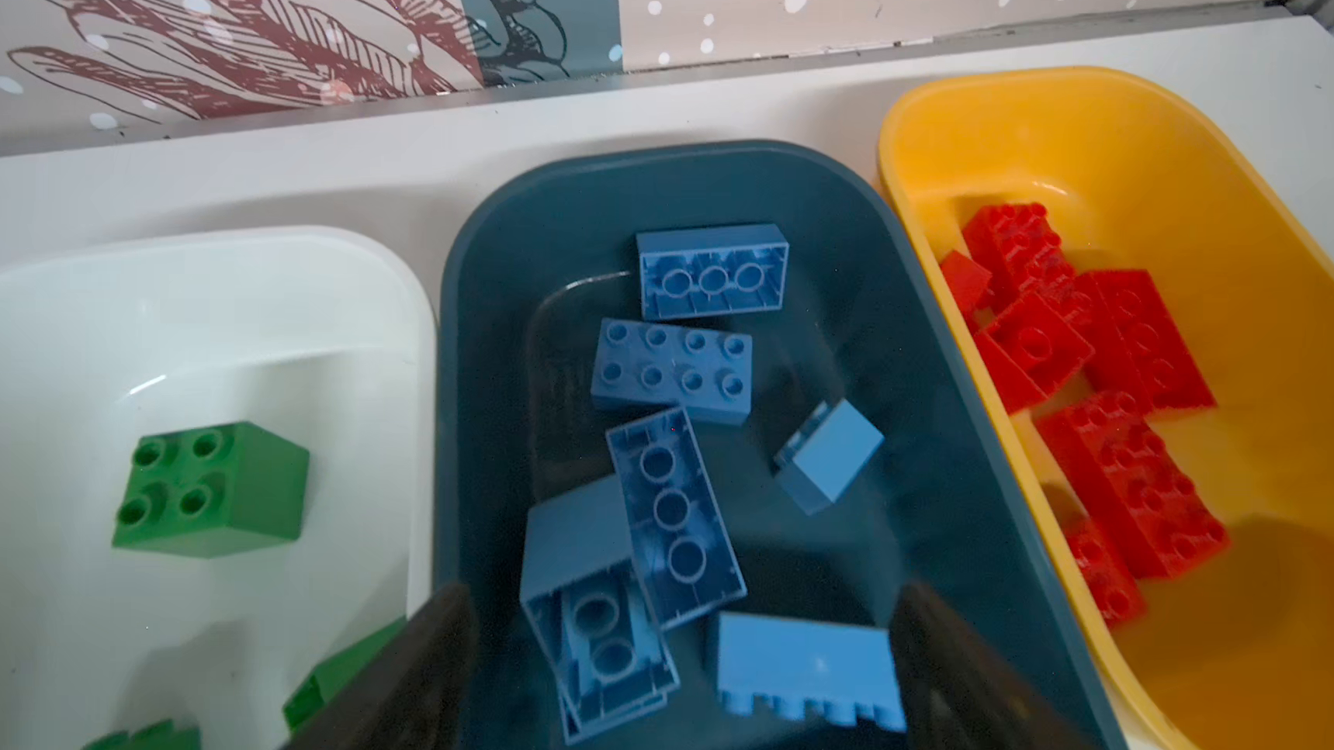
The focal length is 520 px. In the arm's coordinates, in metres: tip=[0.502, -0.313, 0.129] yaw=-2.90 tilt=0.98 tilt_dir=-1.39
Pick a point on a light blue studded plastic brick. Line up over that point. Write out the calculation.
Light blue studded plastic brick: pixel (658, 364)
Going straight down, the gripper lands at: (654, 612)
Gap right in the image ≈ 0.002 m
Gap up in the image ≈ 0.082 m
Image right, in the arm's axes = (cos(yaw), sin(yaw)) = (cos(-2.90), sin(-2.90)) = (-0.971, -0.239)
Image up, in the arm's axes = (-sin(yaw), cos(yaw)) = (0.239, -0.971)
Move = gap right × image right + gap up × image up = 0.002 × (-0.971, -0.239) + 0.082 × (0.239, -0.971) = (0.018, -0.080) m
Target = tip + move = (0.502, -0.313) + (0.018, -0.080) = (0.520, -0.393) m
Length of the move = √(0.018² + (-0.080)²) = 0.082 m
Already lined up (within 0.02 m)? 0.082 ≥ 0.02, so no
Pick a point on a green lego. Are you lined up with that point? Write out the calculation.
Green lego: pixel (213, 499)
Going straight down, the gripper lands at: (654, 612)
Gap right in the image ≈ -0.134 m
Gap up in the image ≈ 0.029 m
Image right, in the arm's axes = (cos(yaw), sin(yaw)) = (cos(-2.90), sin(-2.90)) = (-0.971, -0.239)
Image up, in the arm's axes = (-sin(yaw), cos(yaw)) = (0.239, -0.971)
Move = gap right × image right + gap up × image up = -0.134 × (-0.971, -0.239) + 0.029 × (0.239, -0.971) = (0.137, 0.004) m
Target = tip + move = (0.502, -0.313) + (0.137, 0.004) = (0.639, -0.309) m
Length of the move = √(0.137² + 0.004²) = 0.137 m
Lined up (within 0.02 m)? 0.137 ≥ 0.02, so no
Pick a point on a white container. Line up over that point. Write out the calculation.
White container: pixel (275, 328)
Going straight down, the gripper lands at: (654, 612)
Gap right in the image ≈ -0.152 m
Gap up in the image ≈ 0.094 m
Image right, in the arm's axes = (cos(yaw), sin(yaw)) = (cos(-2.90), sin(-2.90)) = (-0.971, -0.239)
Image up, in the arm's axes = (-sin(yaw), cos(yaw)) = (0.239, -0.971)
Move = gap right × image right + gap up × image up = -0.152 × (-0.971, -0.239) + 0.094 × (0.239, -0.971) = (0.170, -0.055) m
Target = tip + move = (0.502, -0.313) + (0.170, -0.055) = (0.672, -0.368) m
Length of the move = √(0.170² + (-0.055)²) = 0.179 m
Already lined up (within 0.02 m)? 0.179 ≥ 0.02, so no
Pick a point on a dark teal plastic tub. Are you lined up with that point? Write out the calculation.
Dark teal plastic tub: pixel (932, 519)
Going straight down, the gripper lands at: (654, 612)
Gap right in the image ≈ 0.099 m
Gap up in the image ≈ 0.026 m
Image right, in the arm's axes = (cos(yaw), sin(yaw)) = (cos(-2.90), sin(-2.90)) = (-0.971, -0.239)
Image up, in the arm's axes = (-sin(yaw), cos(yaw)) = (0.239, -0.971)
Move = gap right × image right + gap up × image up = 0.099 × (-0.971, -0.239) + 0.026 × (0.239, -0.971) = (-0.090, -0.049) m
Target = tip + move = (0.502, -0.313) + (-0.090, -0.049) = (0.412, -0.362) m
Length of the move = √((-0.090)² + (-0.049)²) = 0.102 m
Lined up (within 0.02 m)? 0.102 ≥ 0.02, so no
